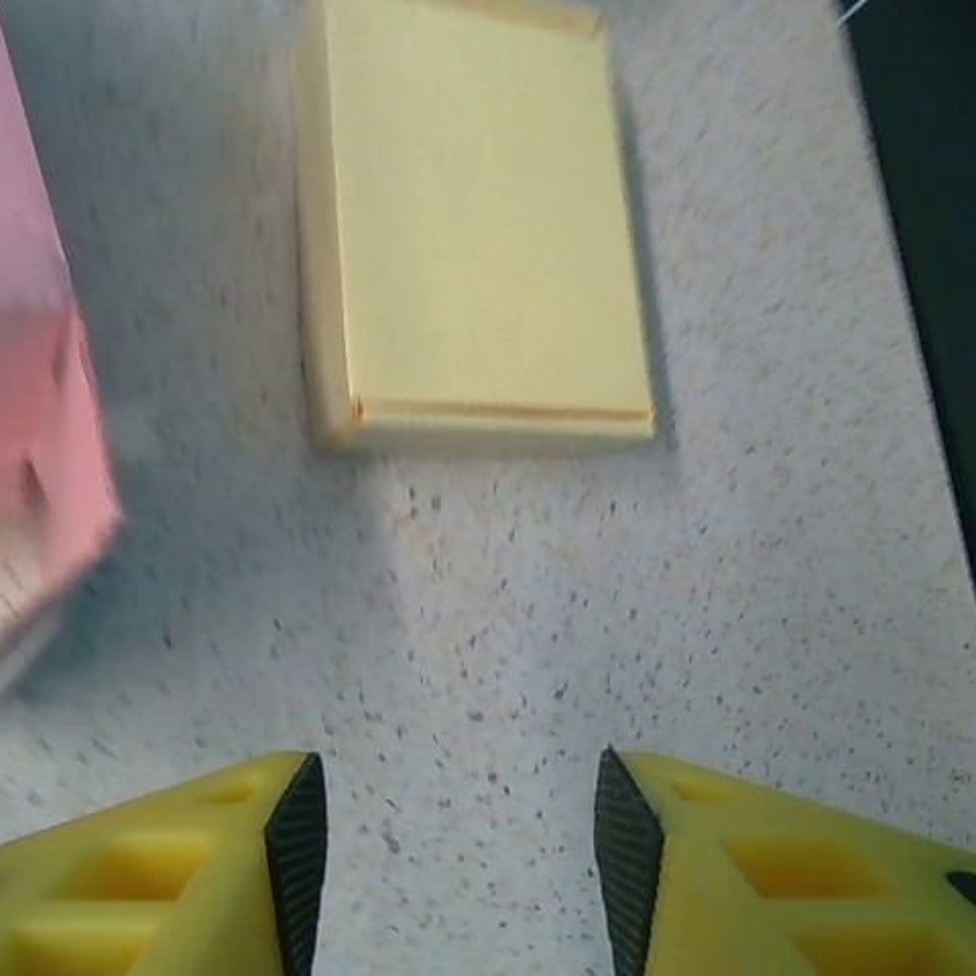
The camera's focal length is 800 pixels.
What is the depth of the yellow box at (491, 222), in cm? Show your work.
Actual span ~ 11.2 cm
Opposite edges: (300, 229), (633, 217)
Span in pixels = sqrt((633 - 300)**2 + (229 - 217)**2) = 333 px
Distance from the camera = focal length * actual span / span in pixels = 800 * 11.2 / 333 = 26.9 cm
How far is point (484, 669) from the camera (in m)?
0.266
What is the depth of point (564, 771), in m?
0.270
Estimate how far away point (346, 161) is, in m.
0.236
